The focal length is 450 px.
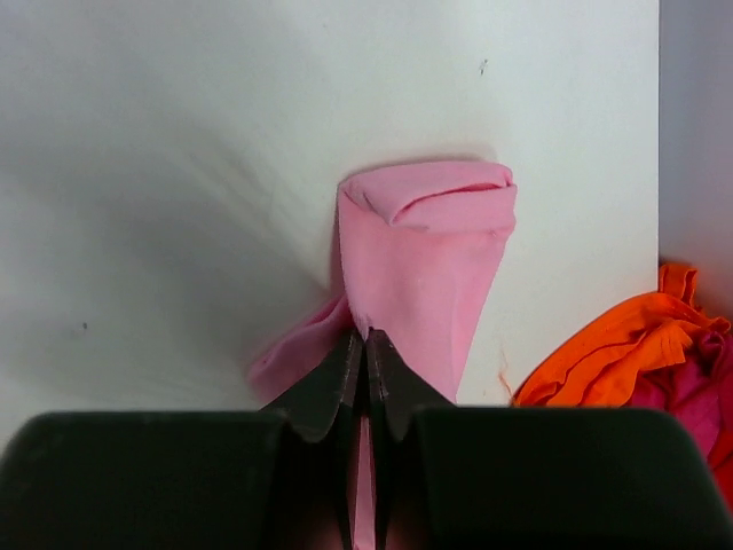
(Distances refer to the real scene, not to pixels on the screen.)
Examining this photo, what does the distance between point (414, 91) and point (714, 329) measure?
1.313 feet

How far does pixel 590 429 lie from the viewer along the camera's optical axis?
0.104 ft

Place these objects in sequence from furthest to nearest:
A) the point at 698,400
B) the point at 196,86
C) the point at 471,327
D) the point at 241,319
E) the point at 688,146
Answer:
the point at 698,400 > the point at 688,146 > the point at 471,327 > the point at 241,319 > the point at 196,86

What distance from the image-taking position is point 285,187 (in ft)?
0.37

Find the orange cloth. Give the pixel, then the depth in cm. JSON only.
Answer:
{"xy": [606, 351], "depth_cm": 33.5}

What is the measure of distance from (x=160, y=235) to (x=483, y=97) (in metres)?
0.11

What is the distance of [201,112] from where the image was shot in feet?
0.30

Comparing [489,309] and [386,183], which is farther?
[489,309]

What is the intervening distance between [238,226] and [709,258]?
388 mm

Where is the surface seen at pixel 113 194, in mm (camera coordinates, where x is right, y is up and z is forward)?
(-50, 16, 89)

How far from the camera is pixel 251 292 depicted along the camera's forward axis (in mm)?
122

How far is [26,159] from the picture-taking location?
7.8 centimetres

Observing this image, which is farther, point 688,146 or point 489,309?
point 688,146

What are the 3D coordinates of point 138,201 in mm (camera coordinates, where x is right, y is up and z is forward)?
(-47, 15, 93)

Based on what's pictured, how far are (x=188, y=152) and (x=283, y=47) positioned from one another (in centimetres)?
3.1

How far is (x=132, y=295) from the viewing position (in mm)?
101

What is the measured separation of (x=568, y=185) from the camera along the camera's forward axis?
0.20 meters

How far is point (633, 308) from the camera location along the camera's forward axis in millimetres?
349
